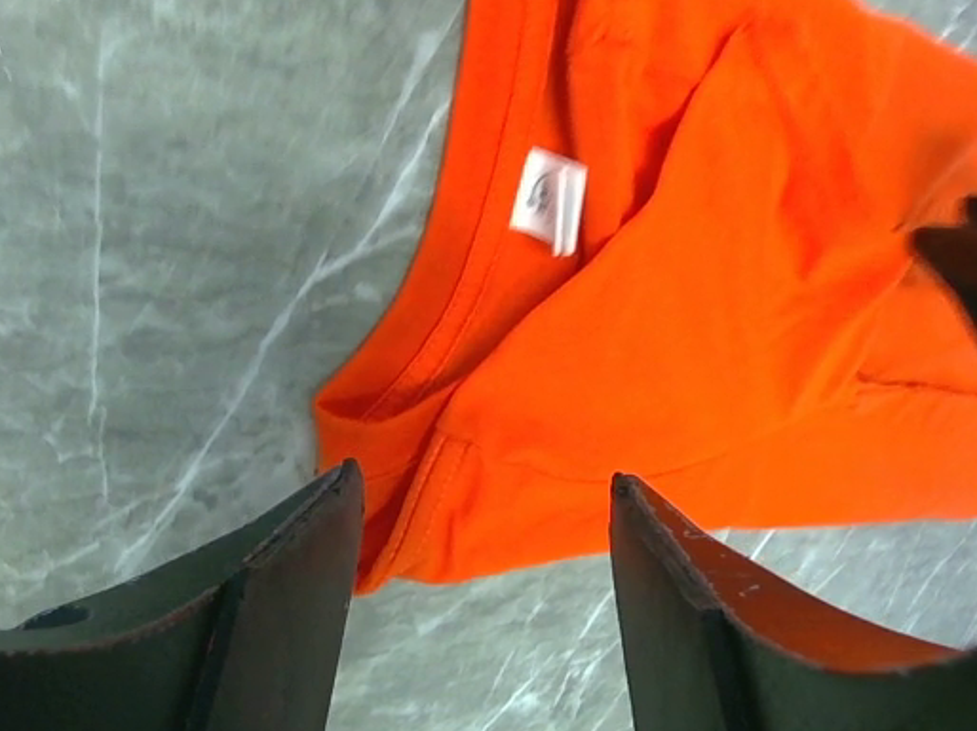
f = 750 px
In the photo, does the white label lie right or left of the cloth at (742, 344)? Left.
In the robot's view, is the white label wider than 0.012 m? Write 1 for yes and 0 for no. 1
